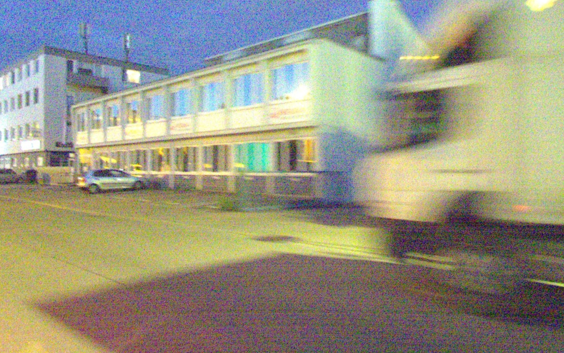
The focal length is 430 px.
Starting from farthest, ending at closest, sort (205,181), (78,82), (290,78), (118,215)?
(78,82)
(205,181)
(290,78)
(118,215)

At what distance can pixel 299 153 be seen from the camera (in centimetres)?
2114

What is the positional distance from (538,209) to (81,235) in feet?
36.4

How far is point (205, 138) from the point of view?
24287mm

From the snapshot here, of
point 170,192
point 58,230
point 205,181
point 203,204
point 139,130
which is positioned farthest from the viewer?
point 139,130

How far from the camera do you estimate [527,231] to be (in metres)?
4.82

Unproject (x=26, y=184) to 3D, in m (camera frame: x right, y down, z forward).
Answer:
(-24.32, 0.72, 42.47)

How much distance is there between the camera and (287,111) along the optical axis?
65.3 ft

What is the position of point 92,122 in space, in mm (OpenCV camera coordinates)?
(-15399, -4327, 35928)

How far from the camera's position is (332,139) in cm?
1932

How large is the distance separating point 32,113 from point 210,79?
30.6 metres

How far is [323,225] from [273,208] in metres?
4.29

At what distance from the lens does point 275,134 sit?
67.6ft

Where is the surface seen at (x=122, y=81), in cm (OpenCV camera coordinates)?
(-1813, -1050, 4984)

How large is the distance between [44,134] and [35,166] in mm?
4364

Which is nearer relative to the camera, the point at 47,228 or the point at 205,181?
the point at 47,228

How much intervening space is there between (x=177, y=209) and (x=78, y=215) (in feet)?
13.3

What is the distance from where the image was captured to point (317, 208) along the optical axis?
18.3 m

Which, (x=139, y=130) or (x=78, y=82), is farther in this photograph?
(x=78, y=82)

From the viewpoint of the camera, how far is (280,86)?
2029 cm

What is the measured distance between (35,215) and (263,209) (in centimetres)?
947

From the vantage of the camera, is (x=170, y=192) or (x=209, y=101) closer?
(x=209, y=101)

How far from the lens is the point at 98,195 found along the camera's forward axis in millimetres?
26741
